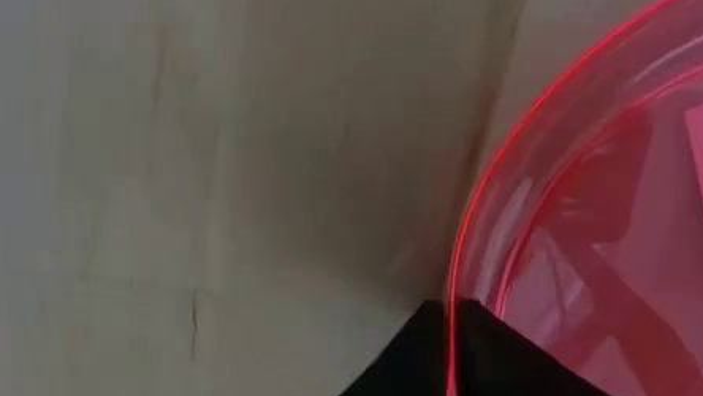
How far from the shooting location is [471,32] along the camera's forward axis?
0.311 feet

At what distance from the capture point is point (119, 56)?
0.10 metres

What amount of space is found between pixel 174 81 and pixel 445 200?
56 millimetres

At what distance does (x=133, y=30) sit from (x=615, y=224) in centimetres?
10.1

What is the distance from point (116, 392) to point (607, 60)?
5.01 inches

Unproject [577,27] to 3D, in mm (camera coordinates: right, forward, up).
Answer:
(43, 95, 32)

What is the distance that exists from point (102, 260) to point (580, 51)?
0.338 feet

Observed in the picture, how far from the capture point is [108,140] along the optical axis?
0.10 meters

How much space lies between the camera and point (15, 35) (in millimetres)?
93

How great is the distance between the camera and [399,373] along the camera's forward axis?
0.07 metres

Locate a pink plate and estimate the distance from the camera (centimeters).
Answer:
(691,247), 10.7 centimeters

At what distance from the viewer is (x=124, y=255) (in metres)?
0.11

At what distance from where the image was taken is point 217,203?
4.12 inches

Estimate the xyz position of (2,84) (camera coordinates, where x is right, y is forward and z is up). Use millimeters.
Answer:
(-59, 95, 19)

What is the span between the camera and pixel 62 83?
3.77 inches
